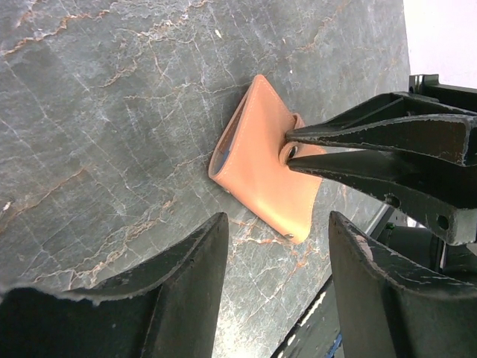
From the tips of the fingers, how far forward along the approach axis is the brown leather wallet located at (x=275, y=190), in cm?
5.2 cm.
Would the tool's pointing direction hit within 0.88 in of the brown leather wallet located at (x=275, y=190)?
No.
